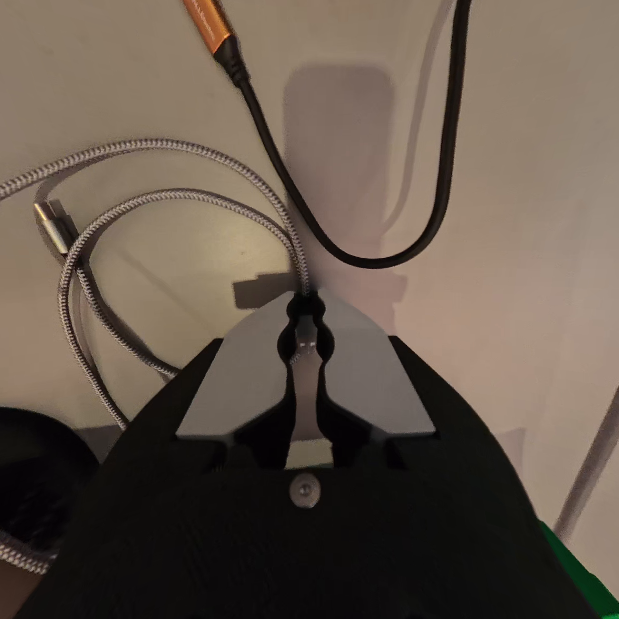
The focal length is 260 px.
**Report the depth value at the grey table at pixel x=519, y=234. I need it in inches. Digits only.**
5.7

**Find the real distance, not the image one, between the point at x=413, y=311 and the point at x=273, y=613. I need it in inches. Digits only.**
5.7

**how far away is the point at x=112, y=22 from the grey table at pixel x=519, y=234
I need it in inches. Digits only.**
8.2

**For this image, determine the depth of the point at x=599, y=125. I need it in inches. Digits only.**
5.0

**In this photo, does the point at x=328, y=73 lie less than 2 inches from the point the shot was taken from? Return a boolean.**
false

**Say which is nearer to the lens: the point at x=59, y=113 or the point at x=322, y=490.**
point at x=322, y=490

